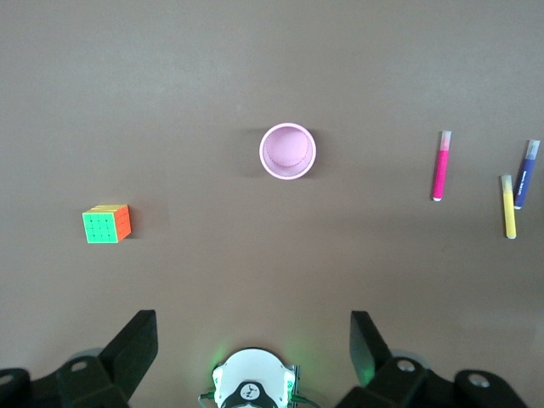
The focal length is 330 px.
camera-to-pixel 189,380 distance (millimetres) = 771
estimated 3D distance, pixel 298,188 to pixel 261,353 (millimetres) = 378
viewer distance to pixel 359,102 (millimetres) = 595
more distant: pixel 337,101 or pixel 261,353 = pixel 261,353
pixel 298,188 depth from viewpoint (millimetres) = 641
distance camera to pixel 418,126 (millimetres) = 605
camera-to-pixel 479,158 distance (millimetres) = 618
